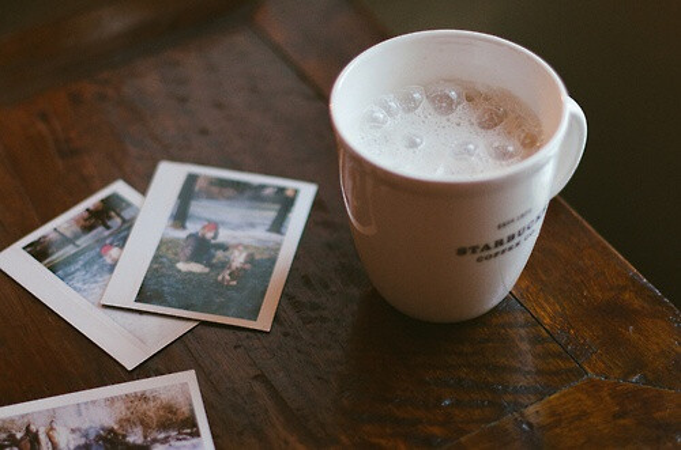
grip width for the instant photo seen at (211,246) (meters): 0.092
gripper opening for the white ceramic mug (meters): 0.096
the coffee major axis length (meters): 0.082
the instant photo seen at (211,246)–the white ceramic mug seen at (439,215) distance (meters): 0.156
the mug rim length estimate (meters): 0.098
